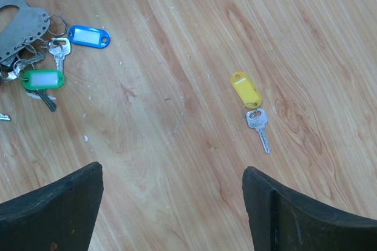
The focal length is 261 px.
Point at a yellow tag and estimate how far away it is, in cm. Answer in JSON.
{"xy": [246, 91], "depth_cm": 30.5}
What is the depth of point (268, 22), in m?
0.318
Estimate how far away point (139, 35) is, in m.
0.309
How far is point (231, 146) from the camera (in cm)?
30.4
